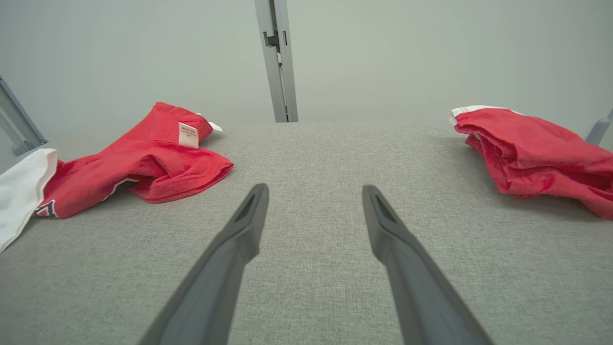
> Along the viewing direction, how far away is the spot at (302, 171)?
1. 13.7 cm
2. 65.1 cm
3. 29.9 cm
3
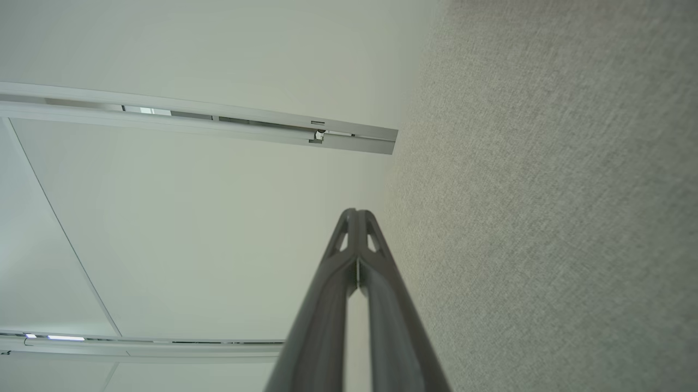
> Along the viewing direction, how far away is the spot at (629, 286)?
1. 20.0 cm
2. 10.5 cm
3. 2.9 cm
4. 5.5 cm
2
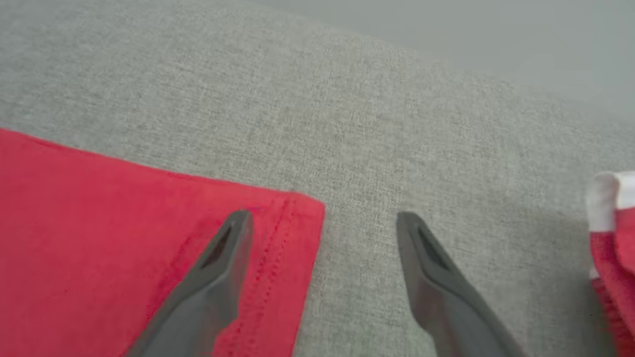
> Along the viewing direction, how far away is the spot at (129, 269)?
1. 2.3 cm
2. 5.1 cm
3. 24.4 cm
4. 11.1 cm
4
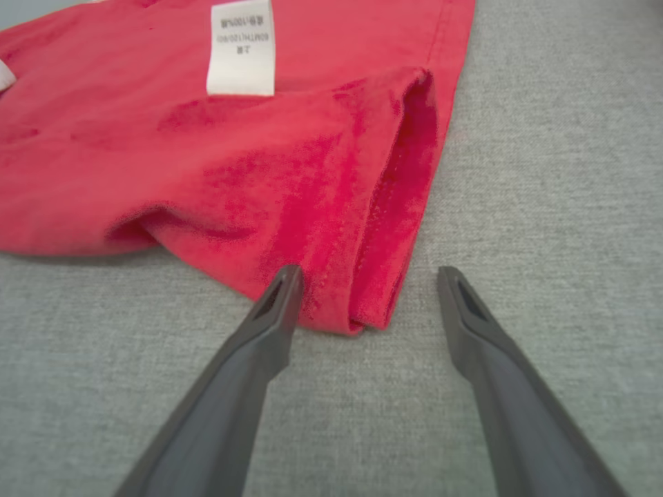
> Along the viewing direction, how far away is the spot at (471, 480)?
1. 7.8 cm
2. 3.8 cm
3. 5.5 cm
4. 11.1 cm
1
